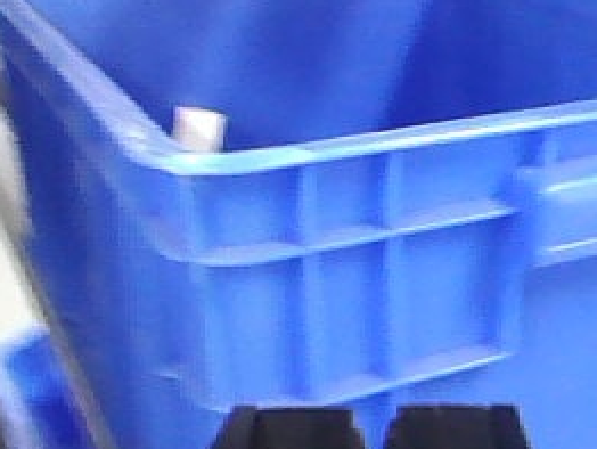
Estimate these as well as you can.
<question>Which has the larger depth value, the surface at x=422, y=210 or the surface at x=62, y=26?</question>
<answer>the surface at x=62, y=26</answer>
<question>How far from the camera would you say the blue bin @ x=491, y=188 is, in cm?</question>
<answer>approx. 33.4 cm</answer>
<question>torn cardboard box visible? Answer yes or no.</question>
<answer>no</answer>
